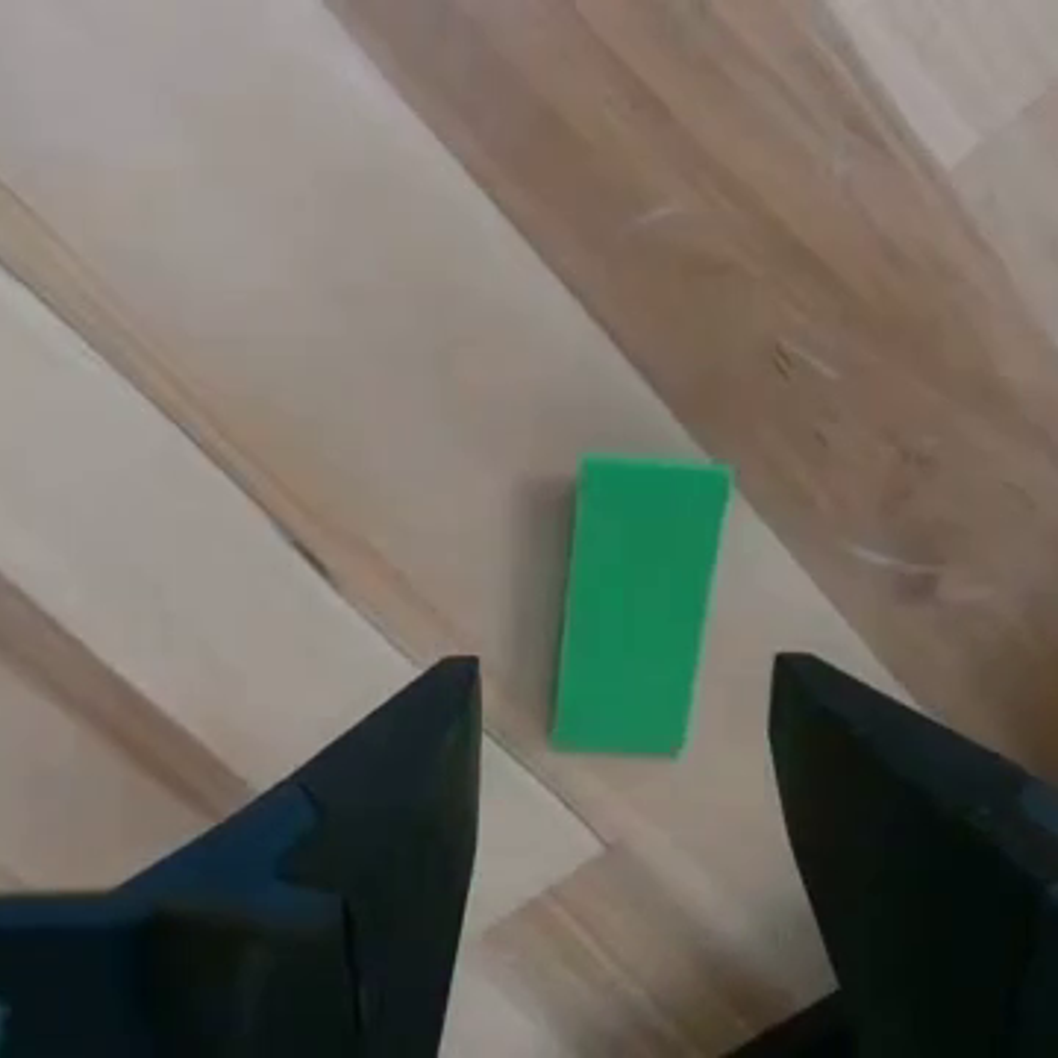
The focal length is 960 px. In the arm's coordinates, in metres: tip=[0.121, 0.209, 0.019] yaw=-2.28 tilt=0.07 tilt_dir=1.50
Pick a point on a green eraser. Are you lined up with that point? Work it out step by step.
Green eraser: pixel (650, 501)
Where the gripper would land: (636, 590)
Error right in the picture ~ 0.001 m
Error up in the picture ~ 0.014 m
Picture right, in the arm's axes = (cos(yaw), sin(yaw)) = (cos(-2.28), sin(-2.28)) = (-0.651, -0.759)
Picture up, in the arm's axes = (-sin(yaw), cos(yaw)) = (0.759, -0.651)
Move = error right * picture right + error up * picture up = 0.001 * (-0.651, -0.759) + 0.014 * (0.759, -0.651) = (0.010, -0.010) m
Goal = tip + move = (0.121, 0.209) + (0.010, -0.010) = (0.131, 0.199) m
Distance to move = sqrt(0.010**2 + (-0.010)**2) = 0.014 m
Lined up (within 0.02 m)? 0.014 < 0.02, so yes
